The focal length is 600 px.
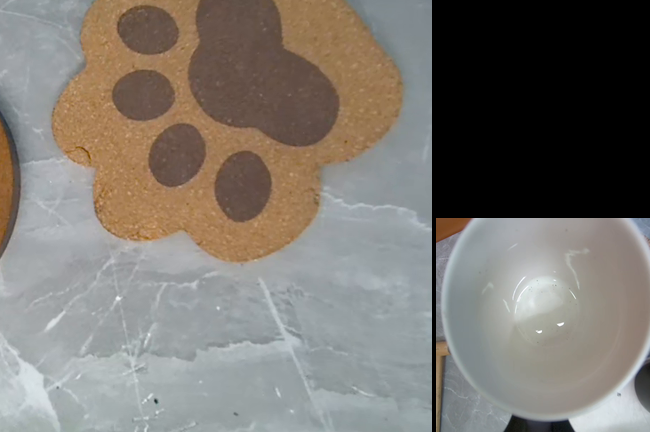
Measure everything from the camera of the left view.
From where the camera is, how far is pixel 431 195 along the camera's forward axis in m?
0.255

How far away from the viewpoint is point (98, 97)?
249 millimetres

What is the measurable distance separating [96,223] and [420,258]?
0.115 metres

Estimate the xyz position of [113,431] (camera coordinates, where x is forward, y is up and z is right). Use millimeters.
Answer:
(252, -80, -42)

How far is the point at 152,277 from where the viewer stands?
0.254m

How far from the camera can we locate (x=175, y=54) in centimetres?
25.0

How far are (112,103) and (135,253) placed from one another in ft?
0.192

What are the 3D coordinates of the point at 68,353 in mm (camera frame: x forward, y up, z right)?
(252, -54, -61)

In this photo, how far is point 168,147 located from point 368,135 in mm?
70

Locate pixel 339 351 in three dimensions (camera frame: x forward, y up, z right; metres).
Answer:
(0.253, -0.044, 0.039)

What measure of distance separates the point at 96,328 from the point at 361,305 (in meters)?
0.097

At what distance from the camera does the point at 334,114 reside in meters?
0.250

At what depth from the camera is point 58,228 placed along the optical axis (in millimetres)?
254

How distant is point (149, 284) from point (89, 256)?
26 mm

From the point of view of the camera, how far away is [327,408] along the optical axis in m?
0.253

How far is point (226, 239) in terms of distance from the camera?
0.811 feet

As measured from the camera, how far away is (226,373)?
0.253 metres

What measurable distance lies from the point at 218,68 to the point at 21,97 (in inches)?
3.34
